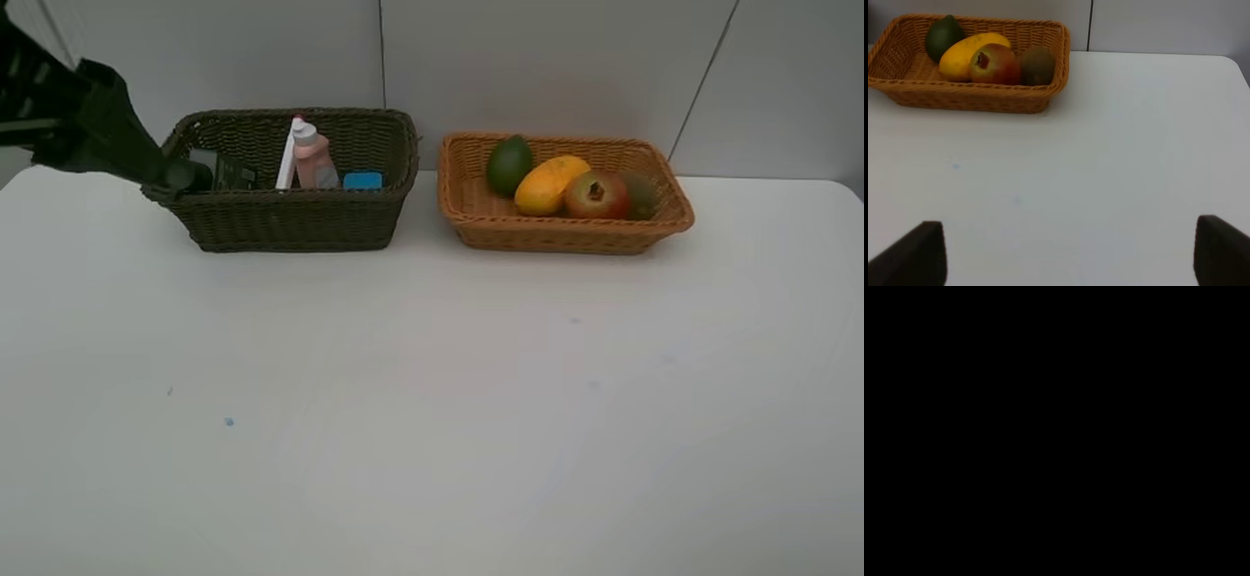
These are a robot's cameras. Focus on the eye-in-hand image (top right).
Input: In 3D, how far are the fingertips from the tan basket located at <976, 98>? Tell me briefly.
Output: About 0.432 m straight-line.
